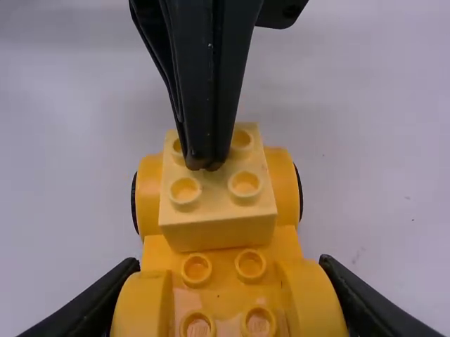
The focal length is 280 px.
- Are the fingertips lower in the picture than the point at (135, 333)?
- no
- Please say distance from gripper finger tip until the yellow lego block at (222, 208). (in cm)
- 3.0 cm
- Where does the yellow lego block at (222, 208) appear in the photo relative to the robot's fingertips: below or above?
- above
